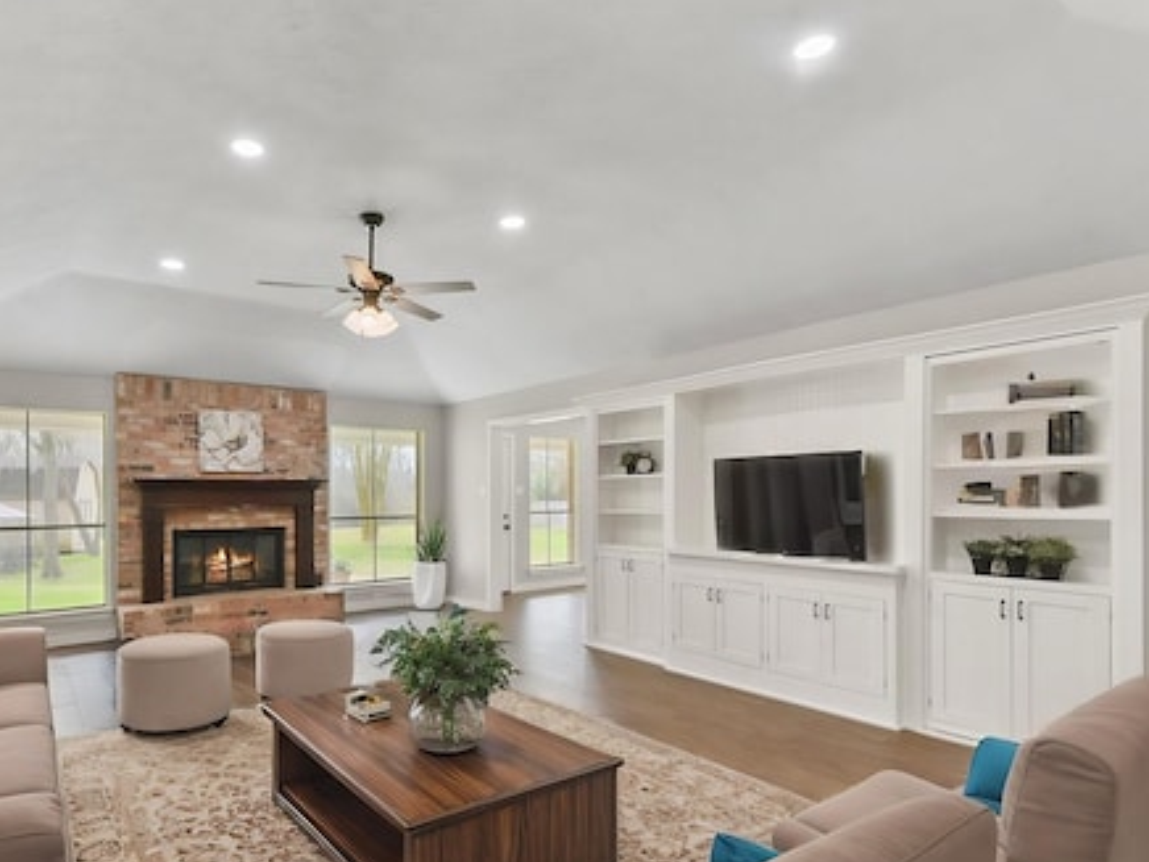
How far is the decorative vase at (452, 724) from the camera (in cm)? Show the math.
Endpoints: (409, 725), (485, 725)
True size ~ 28.4 cm
Size in the image = 485 - 409 = 76 px
Focal length ~ 700 px
Depth = focal length * true size / size in the image = 700 * 28.4 / 76 = 261.6 cm
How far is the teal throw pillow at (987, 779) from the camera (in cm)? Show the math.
Endpoints: (1012, 739), (991, 810)
True size ~ 19.6 cm
Size in the image = sqrt((1012 - 991)**2 + (810 - 739)**2) = 74 px
Depth = focal length * true size / size in the image = 700 * 19.6 / 74 = 185.4 cm
